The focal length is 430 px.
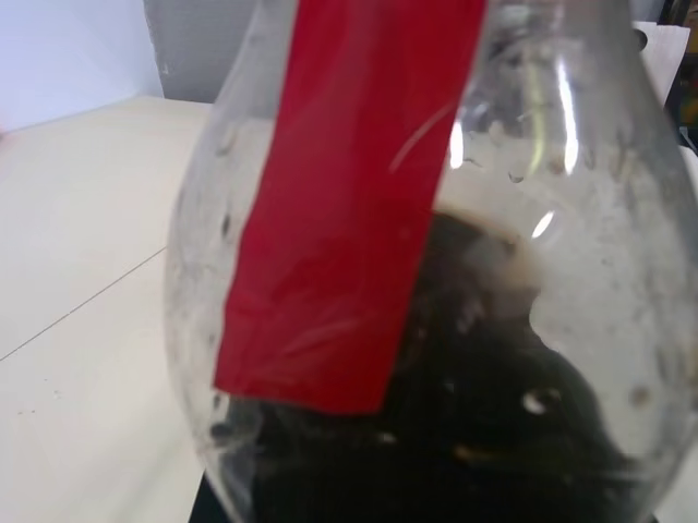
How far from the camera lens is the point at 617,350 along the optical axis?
12.3 centimetres

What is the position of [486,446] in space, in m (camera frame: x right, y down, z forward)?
(0.025, 0.034, 0.079)

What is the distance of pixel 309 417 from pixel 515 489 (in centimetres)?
3.9

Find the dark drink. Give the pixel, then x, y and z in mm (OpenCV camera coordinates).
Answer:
[490,436], at (27, 33, 81)

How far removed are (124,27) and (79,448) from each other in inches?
29.77

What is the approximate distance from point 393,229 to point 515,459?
0.07 meters

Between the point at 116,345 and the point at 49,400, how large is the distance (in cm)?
4.3

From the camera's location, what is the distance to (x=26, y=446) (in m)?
0.19

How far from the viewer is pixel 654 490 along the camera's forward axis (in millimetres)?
116

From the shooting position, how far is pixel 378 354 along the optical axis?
90 mm

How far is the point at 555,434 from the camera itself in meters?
0.09

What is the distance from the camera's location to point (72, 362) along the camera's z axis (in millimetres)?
234

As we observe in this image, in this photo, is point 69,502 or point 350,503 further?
point 69,502

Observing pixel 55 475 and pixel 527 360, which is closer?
pixel 527 360

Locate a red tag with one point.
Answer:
[349,218]

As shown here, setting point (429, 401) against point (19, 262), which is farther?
point (19, 262)

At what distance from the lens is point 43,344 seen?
0.801ft

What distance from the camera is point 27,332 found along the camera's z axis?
25.2cm

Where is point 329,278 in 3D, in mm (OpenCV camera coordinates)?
(-5, 4, 111)
